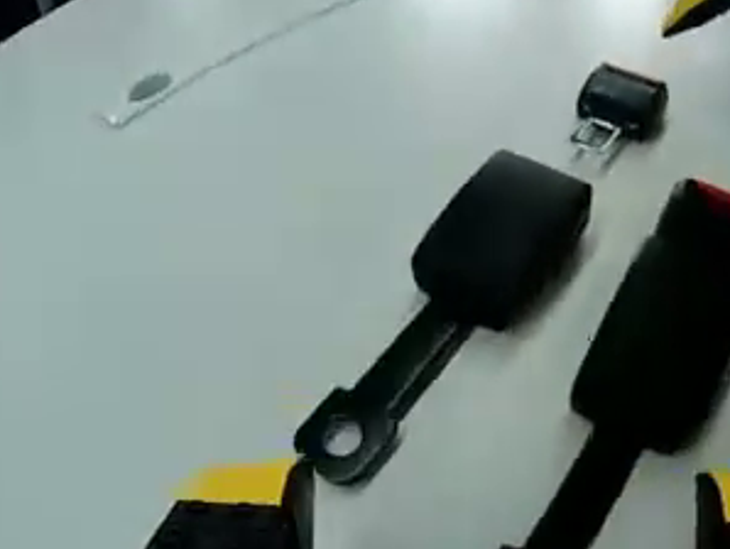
camera to the spot at pixel column 371, row 476 distance pls
Reply in plain English.
The distance from the camera to the spot at pixel column 371, row 476 is 16.3 centimetres.
If I'm looking through this camera, how far away is the spot at pixel column 474, row 432? Reply in plain English.
In this image, the depth of the spot at pixel column 474, row 432 is roughly 16.8 centimetres.
how much further back is the spot at pixel column 451, row 45 compared to the spot at pixel column 184, row 518
Reply in plain English.
Subtracting the depth of the spot at pixel column 184, row 518 from that of the spot at pixel column 451, row 45 gives 27.3 centimetres.
Q: distance between the spot at pixel column 451, row 45 and the spot at pixel column 184, row 518? Reply in plain English.
Going straight from the spot at pixel column 451, row 45 to the spot at pixel column 184, row 518 covers 36.2 centimetres.
